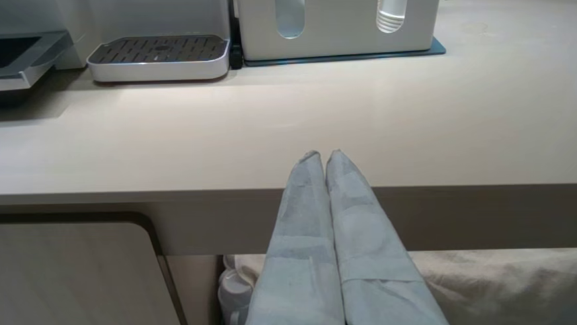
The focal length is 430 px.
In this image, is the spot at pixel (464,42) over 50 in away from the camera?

no

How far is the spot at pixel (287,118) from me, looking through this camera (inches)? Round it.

20 in

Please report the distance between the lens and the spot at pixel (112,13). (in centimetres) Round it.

62 cm

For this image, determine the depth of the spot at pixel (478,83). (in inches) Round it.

22 in

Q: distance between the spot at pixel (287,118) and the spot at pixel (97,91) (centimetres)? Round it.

26 cm

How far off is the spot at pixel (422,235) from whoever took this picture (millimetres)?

445 mm

